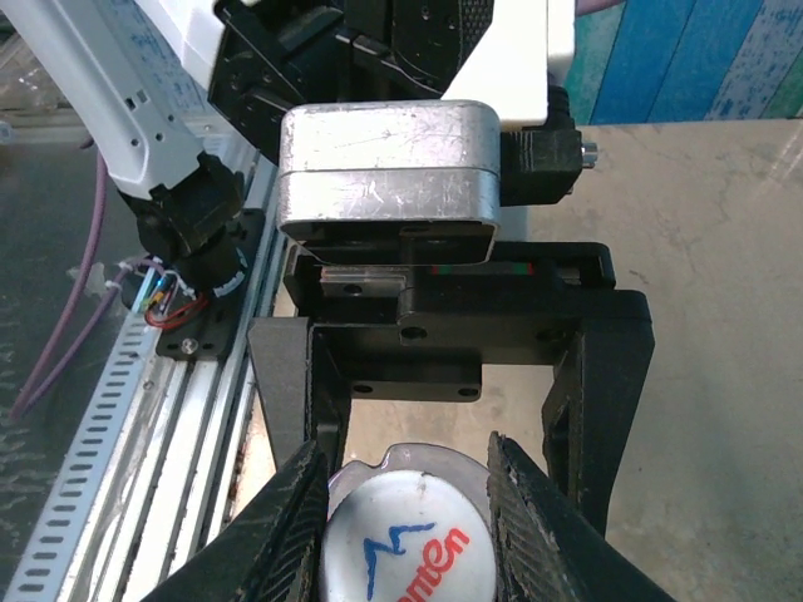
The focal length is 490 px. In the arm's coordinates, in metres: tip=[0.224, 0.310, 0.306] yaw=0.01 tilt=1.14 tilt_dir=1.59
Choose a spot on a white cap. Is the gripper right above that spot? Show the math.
White cap: at (405, 539)
Where the gripper would land: (409, 465)
Offset right in the image ≈ -0.001 m
Offset up in the image ≈ -0.014 m
Image right, in the arm's axes = (cos(yaw), sin(yaw)) = (cos(0.01), sin(0.01)) = (1.000, 0.010)
Image up, in the arm's axes = (-sin(yaw), cos(yaw)) = (-0.010, 1.000)
Move = offset right · image right + offset up · image up = -0.001 · (1.000, 0.010) + (-0.014) · (-0.010, 1.000) = (-0.001, -0.014) m
Target = tip + move = (0.224, 0.310) + (-0.001, -0.014) = (0.223, 0.296) m
Length of the move = √((-0.001)² + (-0.014)²) = 0.014 m
Lined up (within 0.02 m)? 0.014 < 0.02, so yes
